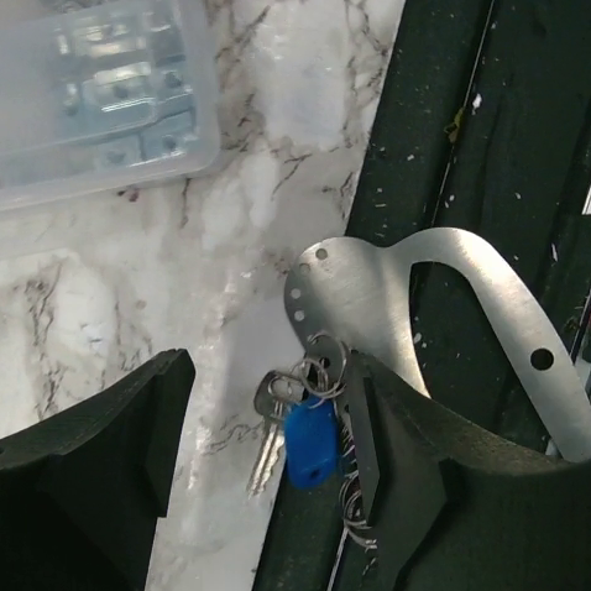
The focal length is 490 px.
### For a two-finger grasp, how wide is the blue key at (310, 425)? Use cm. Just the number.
2.1

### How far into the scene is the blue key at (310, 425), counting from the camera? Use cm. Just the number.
18.7

